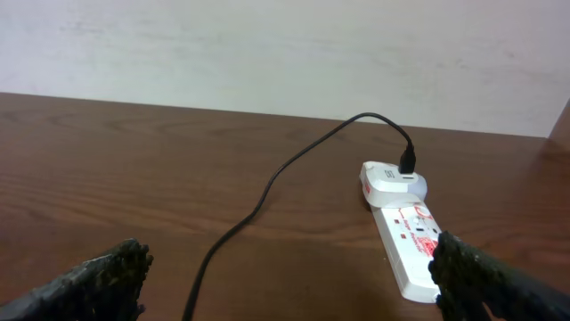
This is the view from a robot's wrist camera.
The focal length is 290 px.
the point at (x=306, y=105) depth value:
61.0 cm.
the point at (x=167, y=193) camera range:
37.9 cm.
the point at (x=535, y=118) vs the point at (x=256, y=187) nearer camera:
The point at (x=256, y=187).
camera proximity the point at (x=106, y=304) vs the point at (x=271, y=125):
The point at (x=106, y=304).
d(the point at (x=69, y=44), the point at (x=106, y=304)):
66.6 cm.
